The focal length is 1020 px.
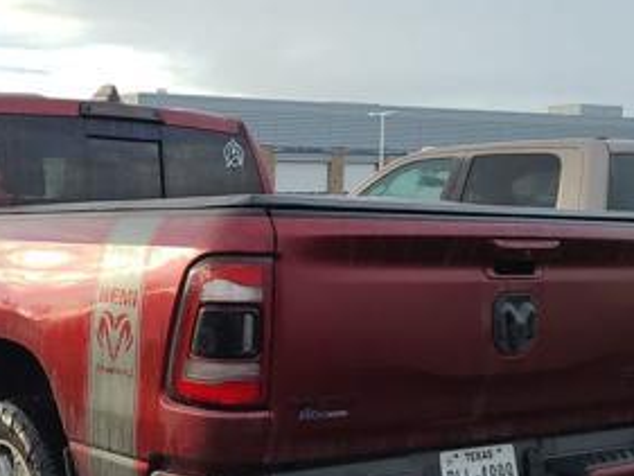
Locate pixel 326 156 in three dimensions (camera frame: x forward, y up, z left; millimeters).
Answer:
(74362, 5723, -543)

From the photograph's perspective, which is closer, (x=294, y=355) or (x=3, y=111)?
(x=294, y=355)

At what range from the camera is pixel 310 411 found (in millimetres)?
2596

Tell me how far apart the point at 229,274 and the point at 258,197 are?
0.22 m

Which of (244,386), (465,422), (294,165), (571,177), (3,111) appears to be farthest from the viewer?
(294,165)

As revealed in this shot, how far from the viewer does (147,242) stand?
108 inches

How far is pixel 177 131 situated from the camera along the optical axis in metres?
4.75

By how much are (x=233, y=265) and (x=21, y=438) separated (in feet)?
3.67

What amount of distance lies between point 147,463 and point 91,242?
2.38 ft

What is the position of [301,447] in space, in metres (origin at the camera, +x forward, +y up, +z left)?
(2.60, -0.54, 0.04)

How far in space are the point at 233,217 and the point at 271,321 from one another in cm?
28

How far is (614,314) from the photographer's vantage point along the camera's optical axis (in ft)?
11.2

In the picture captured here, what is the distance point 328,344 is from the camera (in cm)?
261

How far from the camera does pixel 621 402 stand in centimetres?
350

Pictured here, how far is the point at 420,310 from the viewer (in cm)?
281

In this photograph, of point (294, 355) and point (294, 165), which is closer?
point (294, 355)

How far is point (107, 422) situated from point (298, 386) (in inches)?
23.3

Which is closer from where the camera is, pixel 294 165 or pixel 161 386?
pixel 161 386

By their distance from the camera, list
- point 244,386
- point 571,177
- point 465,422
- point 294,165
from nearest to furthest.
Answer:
1. point 244,386
2. point 465,422
3. point 571,177
4. point 294,165

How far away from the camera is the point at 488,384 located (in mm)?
3011

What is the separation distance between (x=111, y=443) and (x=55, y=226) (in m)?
0.81

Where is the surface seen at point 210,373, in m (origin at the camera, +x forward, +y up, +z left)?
(2.52, -0.34, 0.26)

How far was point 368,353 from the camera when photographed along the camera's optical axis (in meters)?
2.70
